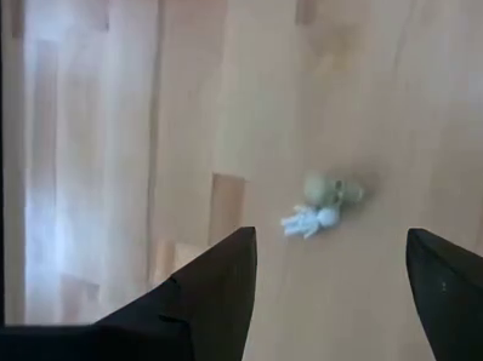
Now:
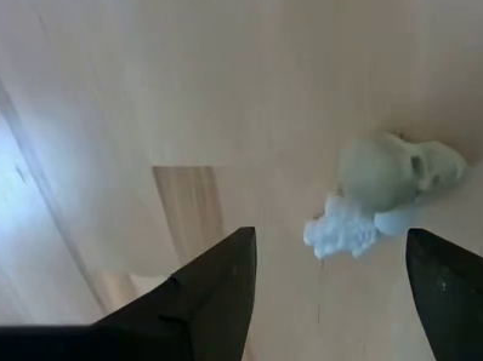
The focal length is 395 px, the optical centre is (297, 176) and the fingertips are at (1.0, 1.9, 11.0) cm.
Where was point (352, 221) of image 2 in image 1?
[307, 215]
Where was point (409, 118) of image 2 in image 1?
[342, 164]
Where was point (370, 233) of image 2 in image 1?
[315, 223]
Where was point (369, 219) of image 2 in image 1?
[316, 215]
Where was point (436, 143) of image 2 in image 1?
[351, 178]
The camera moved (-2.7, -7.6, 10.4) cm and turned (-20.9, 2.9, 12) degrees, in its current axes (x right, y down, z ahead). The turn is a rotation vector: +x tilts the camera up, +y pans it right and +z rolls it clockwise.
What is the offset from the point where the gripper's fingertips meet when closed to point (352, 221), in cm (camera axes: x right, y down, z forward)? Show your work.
In image 1: (307, 215)
Lens distortion: small
Corrected for the turn = (307, 215) rotated by (20.9, -2.9, -12) degrees = (280, 68)
Disparity in y = 68 - 221 = -153 px
Pixels from centre = 68 - 176 = -108 px
Depth = (focal length * move down - pixels from centre * move ahead) / disparity = (395 * (-7.6) - (-108) * 10.4) / (-153) = (-3002 - (-1123.2)) / (-153) = -1878.8 / (-153) = 12.3 cm
Right of the camera = (x - centre x) * depth / focal length = (352 - 297) * 12.3 / 395 = 1.7 cm
Down from the camera = (y - centre y) * depth / focal length = (221 - 176) * 12.3 / 395 = 1.4 cm
Offset = (right, down, depth) - fingertips = (1.7, 1.4, 12.3) - (1.0, 1.9, 11.0) = (0.7, -0.5, 1.3) cm
Between the fingers? maybe
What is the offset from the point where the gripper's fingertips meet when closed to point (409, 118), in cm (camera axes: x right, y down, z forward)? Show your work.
In image 1: (342, 164)
Lens distortion: small
Corrected for the turn = (342, 164) rotated by (20.9, -2.9, -12) degrees = (305, 5)
Disparity in y = 5 - 118 = -113 px
Pixels from centre = 5 - 176 = -171 px
Depth = (focal length * move down - pixels from centre * move ahead) / disparity = (395 * (-7.6) - (-171) * 10.4) / (-113) = (-3002 - (-1778.4)) / (-113) = -1223.6 / (-113) = 10.8 cm
Right of the camera = (x - centre x) * depth / focal length = (409 - 297) * 10.8 / 395 = 3.1 cm
Down from the camera = (y - centre y) * depth / focal length = (118 - 176) * 10.8 / 395 = -1.6 cm
Offset = (right, down, depth) - fingertips = (3.1, -1.6, 10.8) - (1.0, 1.9, 11.0) = (2.1, -3.5, -0.2) cm
Between the fingers? no
